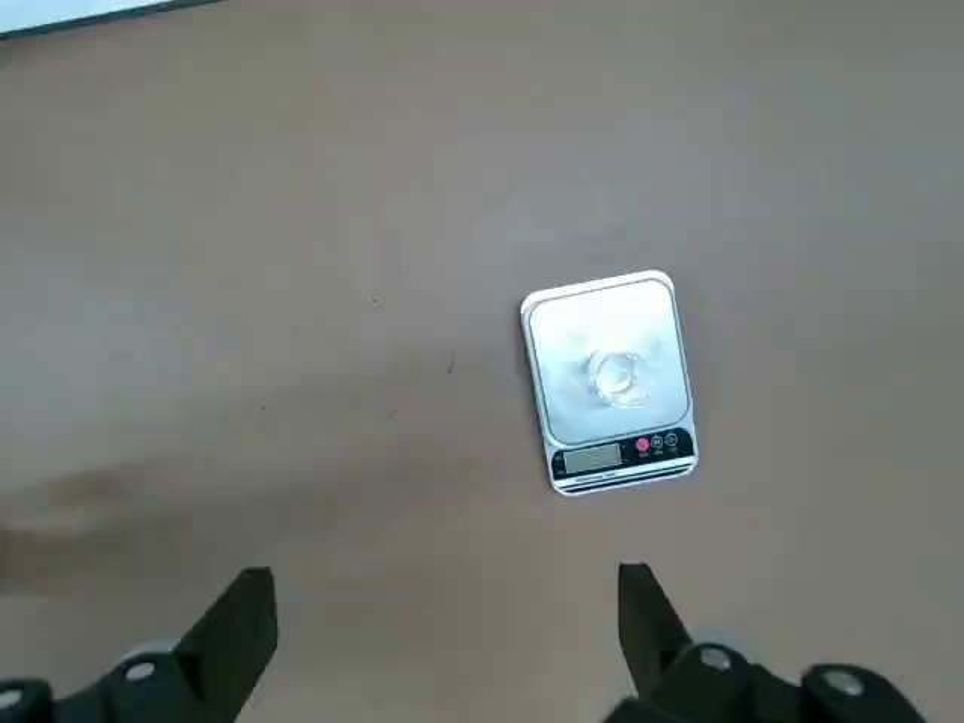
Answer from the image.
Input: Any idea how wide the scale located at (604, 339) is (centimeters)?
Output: I'd estimate 14.4 centimeters.
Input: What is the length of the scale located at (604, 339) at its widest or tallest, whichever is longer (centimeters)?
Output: Roughly 20.6 centimeters at its longest.
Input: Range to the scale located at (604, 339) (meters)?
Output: That's 0.548 meters.
